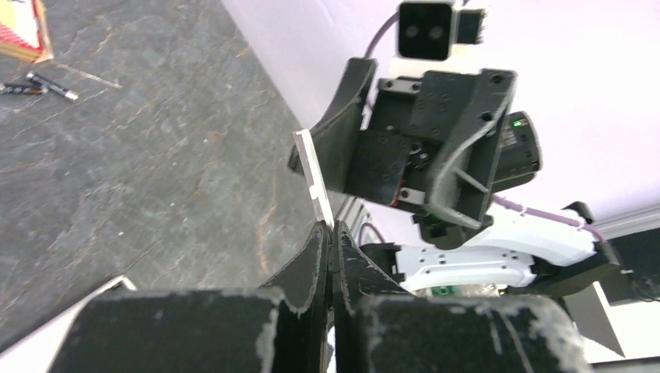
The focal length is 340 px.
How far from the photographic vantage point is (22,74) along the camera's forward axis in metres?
0.326

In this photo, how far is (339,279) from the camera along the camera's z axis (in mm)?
86

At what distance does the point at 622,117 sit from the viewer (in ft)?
1.987

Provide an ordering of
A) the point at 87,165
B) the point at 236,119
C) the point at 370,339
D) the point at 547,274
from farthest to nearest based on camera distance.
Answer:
1. the point at 236,119
2. the point at 547,274
3. the point at 87,165
4. the point at 370,339

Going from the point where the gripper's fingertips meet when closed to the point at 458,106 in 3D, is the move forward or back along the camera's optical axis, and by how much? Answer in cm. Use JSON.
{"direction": "forward", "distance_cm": 7.7}

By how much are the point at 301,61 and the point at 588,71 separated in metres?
0.541

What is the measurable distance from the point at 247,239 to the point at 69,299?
225 millimetres

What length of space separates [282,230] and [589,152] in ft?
1.983

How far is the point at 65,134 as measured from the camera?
0.338m

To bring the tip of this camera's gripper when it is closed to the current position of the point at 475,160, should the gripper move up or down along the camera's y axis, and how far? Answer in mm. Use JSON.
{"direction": "up", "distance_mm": 35}

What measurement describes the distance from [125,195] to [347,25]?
516 millimetres

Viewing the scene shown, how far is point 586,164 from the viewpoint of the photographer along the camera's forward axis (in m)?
0.659

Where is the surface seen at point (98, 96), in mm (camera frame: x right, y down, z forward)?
(-271, -104, 382)

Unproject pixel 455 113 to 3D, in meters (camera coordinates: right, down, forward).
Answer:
(0.081, -0.050, 0.226)

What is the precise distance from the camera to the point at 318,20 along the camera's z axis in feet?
2.224

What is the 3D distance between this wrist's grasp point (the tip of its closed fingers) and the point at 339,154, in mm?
80

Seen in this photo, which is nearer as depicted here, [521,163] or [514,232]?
[521,163]

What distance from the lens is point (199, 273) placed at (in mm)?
404

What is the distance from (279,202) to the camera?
58.4 centimetres

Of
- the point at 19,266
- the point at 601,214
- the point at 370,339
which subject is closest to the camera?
the point at 370,339

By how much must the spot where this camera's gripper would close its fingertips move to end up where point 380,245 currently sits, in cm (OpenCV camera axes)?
(7.1, 7.1, 36.6)

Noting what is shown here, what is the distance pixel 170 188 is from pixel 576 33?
689 mm

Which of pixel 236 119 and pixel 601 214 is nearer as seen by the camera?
pixel 236 119

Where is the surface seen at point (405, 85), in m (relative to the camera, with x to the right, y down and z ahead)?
(0.053, -0.076, 0.251)

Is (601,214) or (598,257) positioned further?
(601,214)

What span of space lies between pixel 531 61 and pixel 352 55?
0.335 metres

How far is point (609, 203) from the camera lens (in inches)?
26.84
